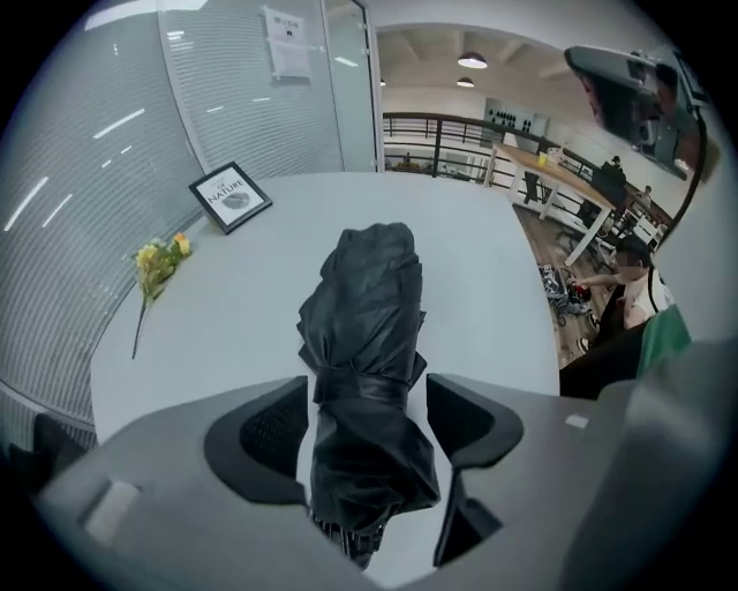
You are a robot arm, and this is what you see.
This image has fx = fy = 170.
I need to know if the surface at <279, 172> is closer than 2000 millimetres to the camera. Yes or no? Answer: yes
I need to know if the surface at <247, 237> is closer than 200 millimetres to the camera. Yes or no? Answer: no
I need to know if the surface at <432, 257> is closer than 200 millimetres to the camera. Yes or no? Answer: no
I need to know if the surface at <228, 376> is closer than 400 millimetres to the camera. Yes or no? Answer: yes
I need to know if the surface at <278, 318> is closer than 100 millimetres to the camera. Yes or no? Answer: no
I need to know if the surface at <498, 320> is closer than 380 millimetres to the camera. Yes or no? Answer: yes
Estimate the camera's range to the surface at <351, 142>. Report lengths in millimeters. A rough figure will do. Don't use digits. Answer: one thousand four hundred thirty-five millimetres
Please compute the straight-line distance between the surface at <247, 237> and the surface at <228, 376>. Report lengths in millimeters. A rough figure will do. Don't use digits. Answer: three hundred six millimetres
